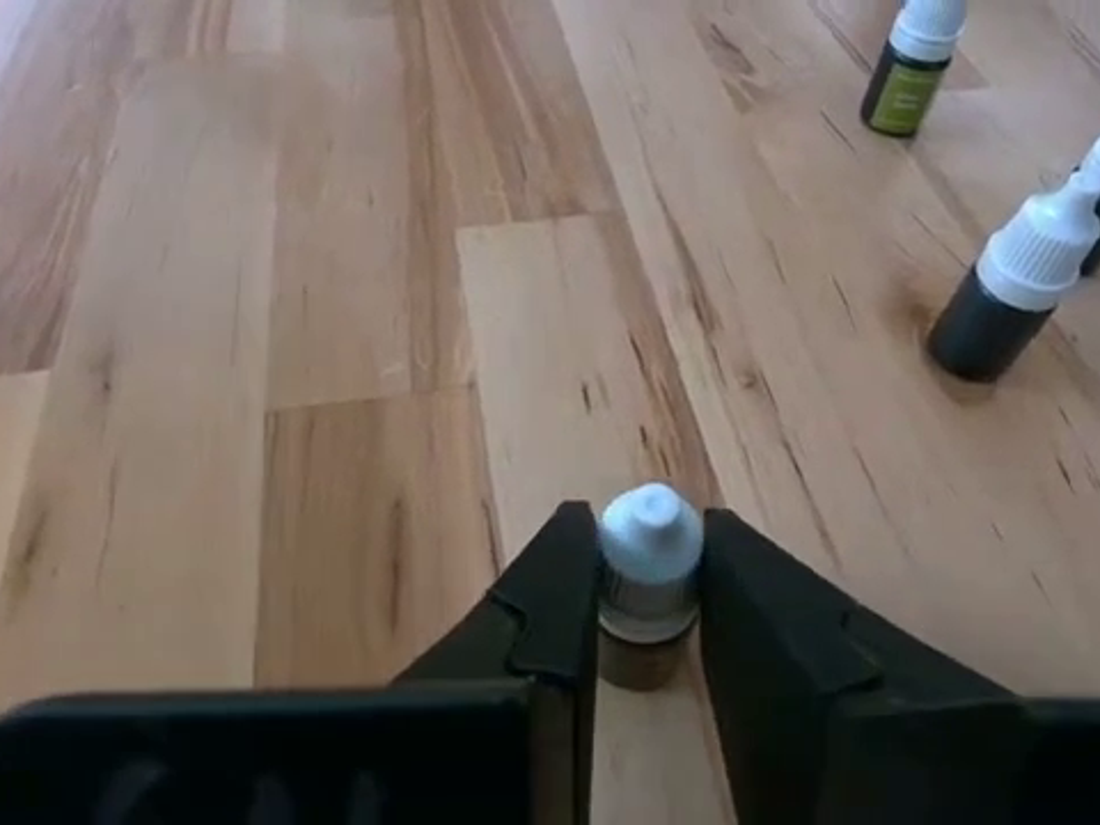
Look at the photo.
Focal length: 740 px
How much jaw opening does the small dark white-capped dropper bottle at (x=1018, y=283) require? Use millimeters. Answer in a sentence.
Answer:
The small dark white-capped dropper bottle at (x=1018, y=283) is approximately 17 millimeters in width.
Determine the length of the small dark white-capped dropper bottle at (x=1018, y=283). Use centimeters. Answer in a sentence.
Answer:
From one end to the other, the small dark white-capped dropper bottle at (x=1018, y=283) is roughly 4.6 centimeters.
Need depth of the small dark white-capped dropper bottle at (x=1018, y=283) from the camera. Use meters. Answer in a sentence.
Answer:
The distance between the lens and the small dark white-capped dropper bottle at (x=1018, y=283) is 0.145 meters.
